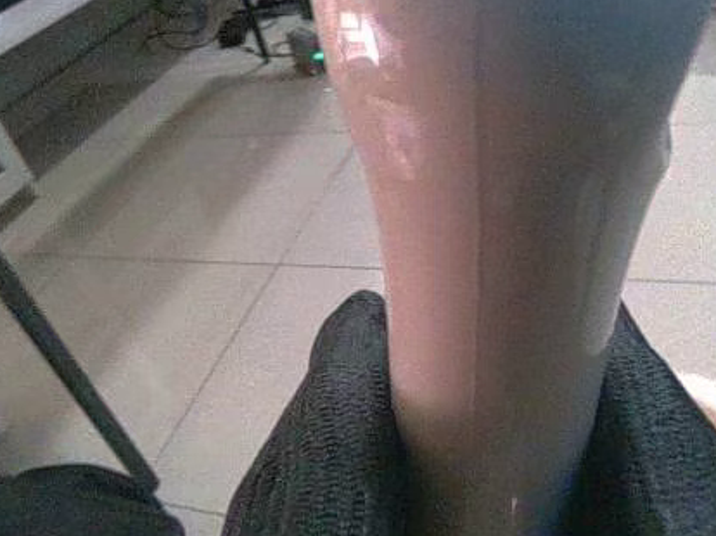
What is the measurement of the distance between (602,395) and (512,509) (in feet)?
0.050

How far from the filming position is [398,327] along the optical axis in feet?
0.200

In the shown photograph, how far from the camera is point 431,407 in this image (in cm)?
6.2

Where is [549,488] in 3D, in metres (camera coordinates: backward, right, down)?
(-0.066, 0.018, 0.021)

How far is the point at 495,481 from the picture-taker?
64 millimetres

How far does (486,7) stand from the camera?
0.061m

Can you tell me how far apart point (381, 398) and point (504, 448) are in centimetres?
1.4

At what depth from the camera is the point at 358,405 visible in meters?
0.069

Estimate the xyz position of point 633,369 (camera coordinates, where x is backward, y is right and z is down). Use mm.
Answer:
(-71, 29, 11)

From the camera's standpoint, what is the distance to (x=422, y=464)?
66 mm

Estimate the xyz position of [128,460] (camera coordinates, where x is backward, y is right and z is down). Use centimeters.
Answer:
(-96.5, -30.4, 25.9)

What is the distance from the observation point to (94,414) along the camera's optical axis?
91.8 centimetres

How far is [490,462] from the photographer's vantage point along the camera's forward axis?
0.063 metres

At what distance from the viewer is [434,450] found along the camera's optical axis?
2.53 inches
